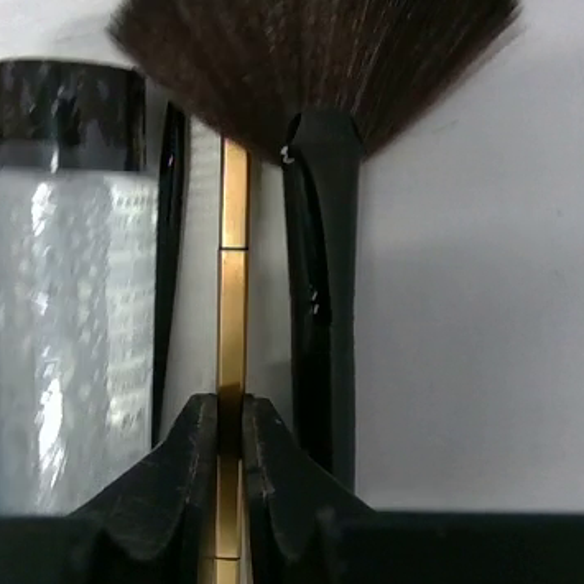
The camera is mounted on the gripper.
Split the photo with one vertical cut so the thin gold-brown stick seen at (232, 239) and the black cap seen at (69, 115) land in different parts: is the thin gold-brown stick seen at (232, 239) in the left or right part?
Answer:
right
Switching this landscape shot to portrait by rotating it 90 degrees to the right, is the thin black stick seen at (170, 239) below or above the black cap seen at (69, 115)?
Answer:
below
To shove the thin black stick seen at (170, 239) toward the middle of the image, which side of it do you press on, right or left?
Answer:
left
